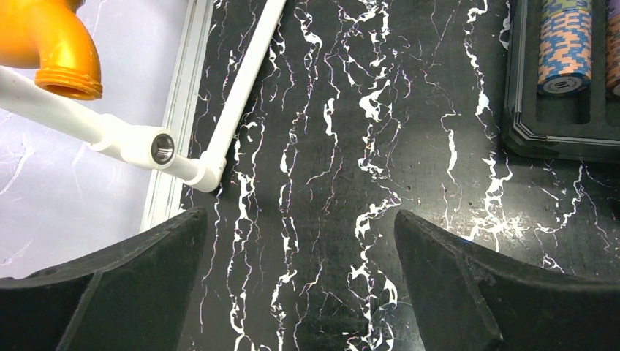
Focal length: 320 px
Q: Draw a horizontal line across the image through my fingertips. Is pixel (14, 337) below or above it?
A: Below.
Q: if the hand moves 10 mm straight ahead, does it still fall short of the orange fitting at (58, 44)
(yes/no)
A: Yes.
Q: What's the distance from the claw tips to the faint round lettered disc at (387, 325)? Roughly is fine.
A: 229 mm.
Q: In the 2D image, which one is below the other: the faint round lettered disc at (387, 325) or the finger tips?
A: The faint round lettered disc at (387, 325).
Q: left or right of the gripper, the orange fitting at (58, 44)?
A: Left.
